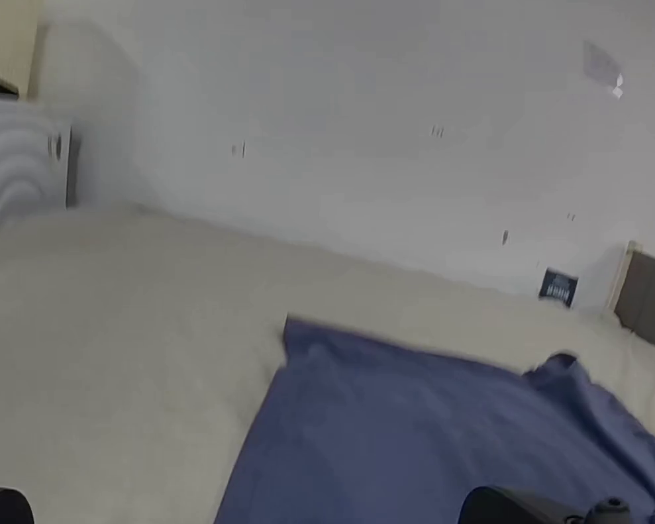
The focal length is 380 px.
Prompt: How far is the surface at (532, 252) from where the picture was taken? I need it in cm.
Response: 133.0 centimetres from the camera.

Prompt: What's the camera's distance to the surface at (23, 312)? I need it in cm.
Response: About 36.5 centimetres from the camera.

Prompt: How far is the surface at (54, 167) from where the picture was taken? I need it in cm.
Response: I'd say 100.3 centimetres.

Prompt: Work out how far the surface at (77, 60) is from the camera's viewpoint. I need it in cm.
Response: Roughly 111.3 centimetres.

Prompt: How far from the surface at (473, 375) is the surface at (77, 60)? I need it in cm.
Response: Best guess: 160.6 centimetres.

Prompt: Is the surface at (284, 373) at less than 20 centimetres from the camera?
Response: no

